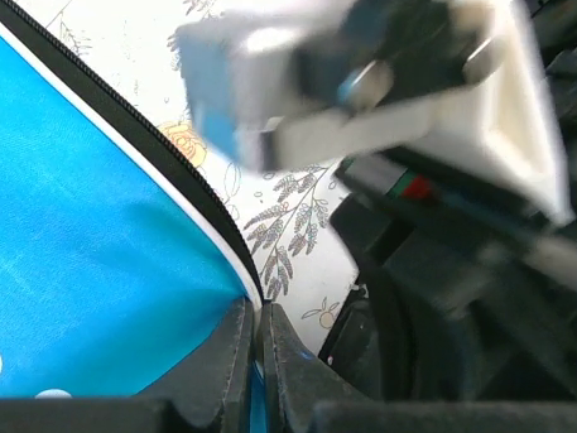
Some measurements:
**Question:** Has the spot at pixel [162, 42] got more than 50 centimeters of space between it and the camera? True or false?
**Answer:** false

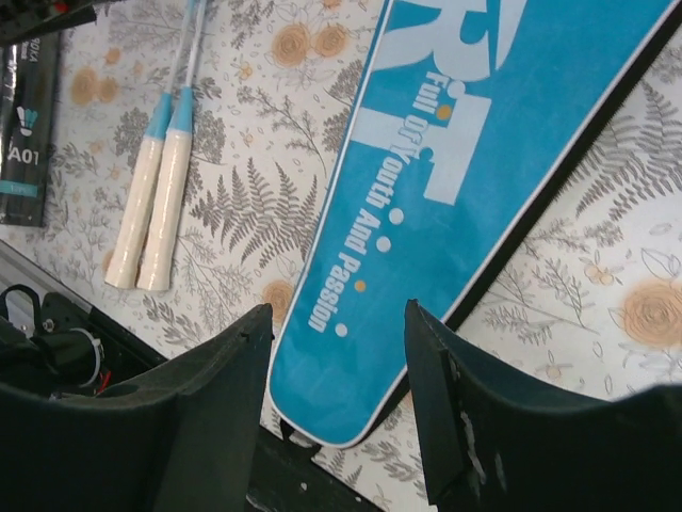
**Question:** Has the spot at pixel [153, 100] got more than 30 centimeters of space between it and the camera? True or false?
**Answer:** true

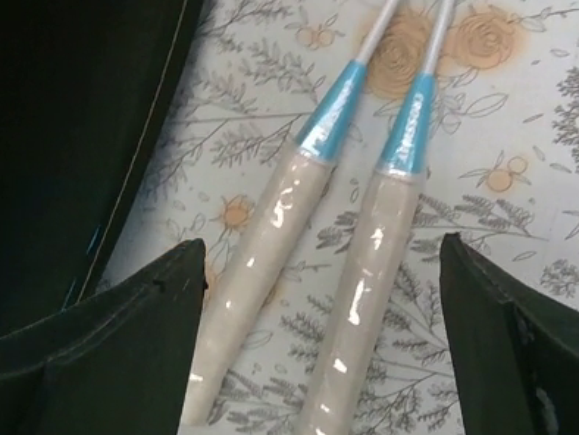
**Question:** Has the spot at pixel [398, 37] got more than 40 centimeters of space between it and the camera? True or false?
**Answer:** false

